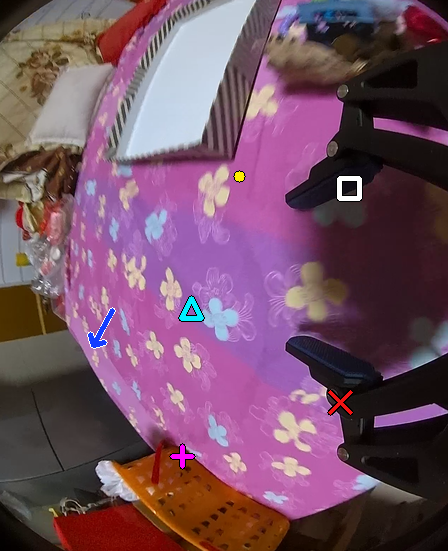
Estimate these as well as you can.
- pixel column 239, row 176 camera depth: 16.0 centimetres
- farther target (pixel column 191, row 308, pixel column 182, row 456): pixel column 182, row 456
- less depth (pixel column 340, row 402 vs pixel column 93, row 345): pixel column 340, row 402
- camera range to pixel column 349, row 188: 7.7 centimetres
